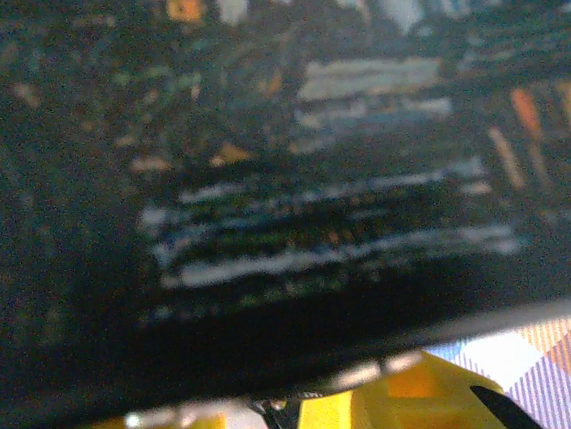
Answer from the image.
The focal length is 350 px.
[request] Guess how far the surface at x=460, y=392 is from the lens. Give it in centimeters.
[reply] 6.1 centimeters, roughly.
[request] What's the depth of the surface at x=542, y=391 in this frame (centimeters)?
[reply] Close to 56.3 centimeters.
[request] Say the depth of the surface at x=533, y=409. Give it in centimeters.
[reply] About 56.6 centimeters.
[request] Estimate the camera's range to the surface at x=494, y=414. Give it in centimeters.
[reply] The depth is 5.5 centimeters.
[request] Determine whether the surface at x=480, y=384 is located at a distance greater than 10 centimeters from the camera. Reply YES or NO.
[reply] NO
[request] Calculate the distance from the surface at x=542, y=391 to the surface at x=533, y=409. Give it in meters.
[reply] Close to 0.033 meters.
